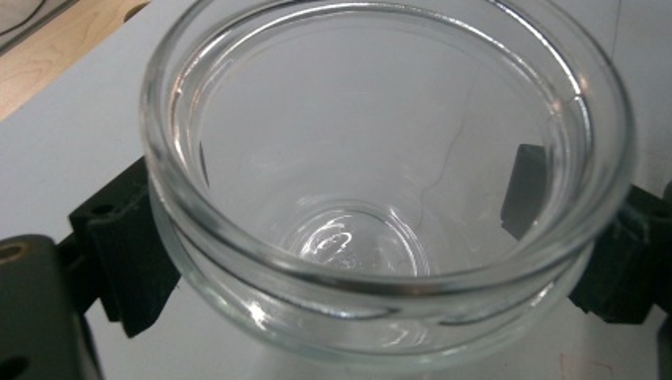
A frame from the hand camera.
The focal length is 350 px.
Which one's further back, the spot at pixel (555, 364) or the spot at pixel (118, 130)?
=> The spot at pixel (118, 130)
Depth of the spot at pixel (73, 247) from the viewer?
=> ~2.8in
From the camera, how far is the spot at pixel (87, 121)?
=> ~9.6in
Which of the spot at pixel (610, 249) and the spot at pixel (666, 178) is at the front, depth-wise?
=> The spot at pixel (610, 249)
